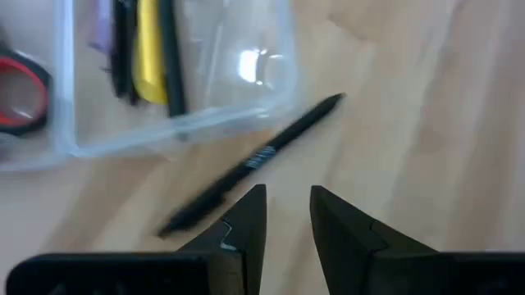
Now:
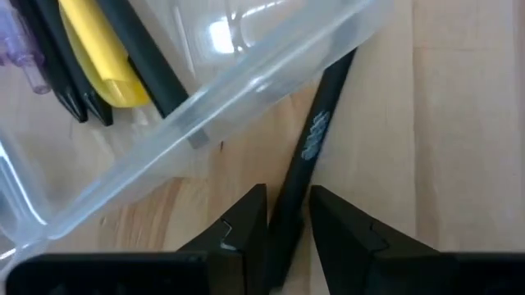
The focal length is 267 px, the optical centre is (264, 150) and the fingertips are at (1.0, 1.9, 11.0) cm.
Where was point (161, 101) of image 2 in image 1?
[172, 105]
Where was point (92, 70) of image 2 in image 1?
[139, 71]
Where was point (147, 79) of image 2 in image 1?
[170, 90]
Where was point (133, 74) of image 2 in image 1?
[162, 84]
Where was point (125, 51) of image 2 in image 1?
[163, 69]
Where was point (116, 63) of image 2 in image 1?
[155, 74]
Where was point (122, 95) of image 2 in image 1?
[150, 93]
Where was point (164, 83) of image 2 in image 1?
[178, 99]
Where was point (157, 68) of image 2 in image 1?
[179, 89]
